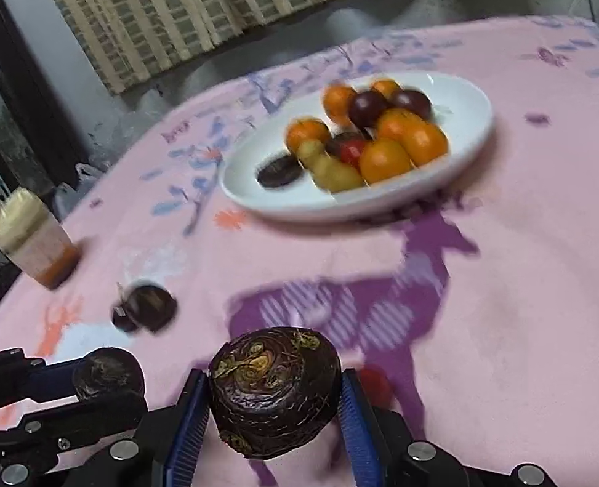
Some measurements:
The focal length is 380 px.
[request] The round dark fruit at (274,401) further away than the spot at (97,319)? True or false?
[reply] False
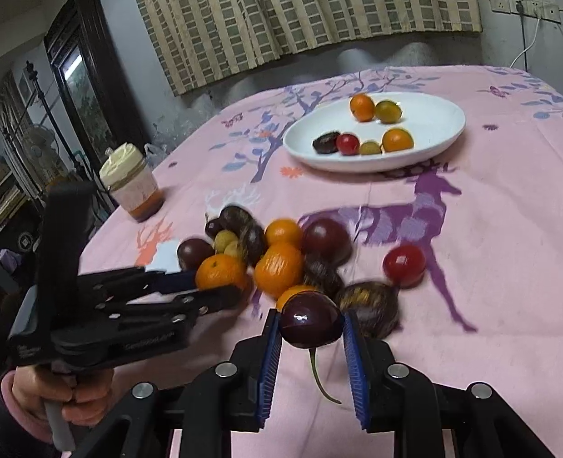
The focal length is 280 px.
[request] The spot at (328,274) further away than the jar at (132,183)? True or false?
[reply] False
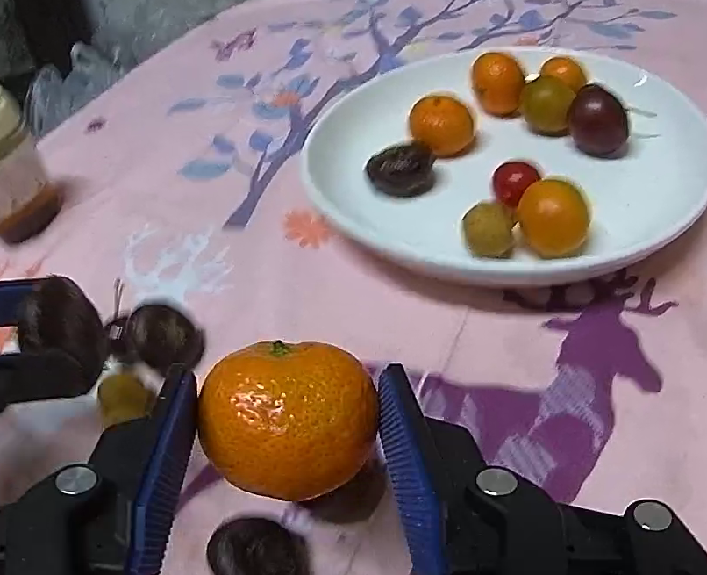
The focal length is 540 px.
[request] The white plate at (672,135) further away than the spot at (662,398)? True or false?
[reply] True
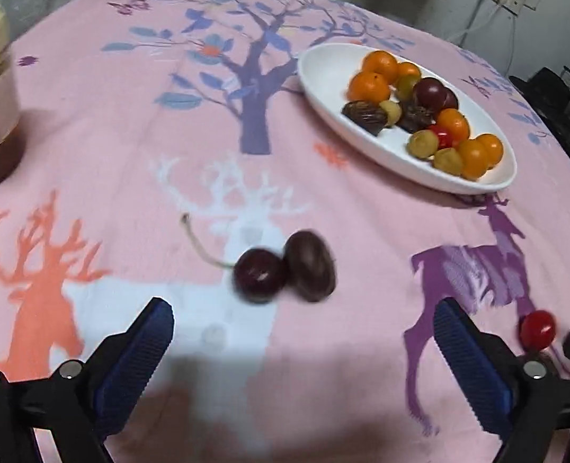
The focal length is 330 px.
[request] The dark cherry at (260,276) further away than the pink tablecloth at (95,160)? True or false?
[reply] False
